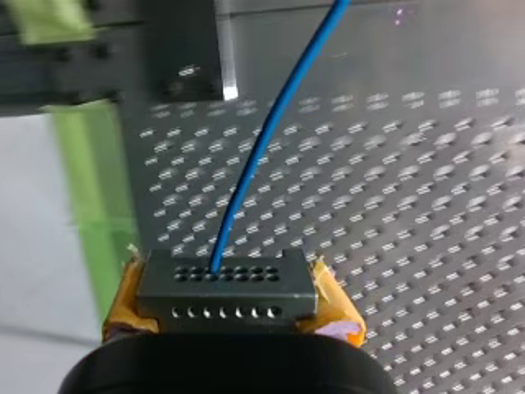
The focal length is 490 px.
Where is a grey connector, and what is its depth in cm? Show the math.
Position in the image: (225, 284)
Endpoints: (138, 292), (313, 290)
Span in the image = √((313 - 138)² + (292 - 290)²) = 175 px
Actual span ≈ 4.3 cm
Distance = focal length × actual span / span in the image = 490 × 4.3 / 175 = 12.0 cm
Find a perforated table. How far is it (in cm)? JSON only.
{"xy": [443, 204], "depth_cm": 31.1}
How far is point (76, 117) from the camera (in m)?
0.350
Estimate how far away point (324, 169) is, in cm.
32.1
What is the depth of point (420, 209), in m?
0.315
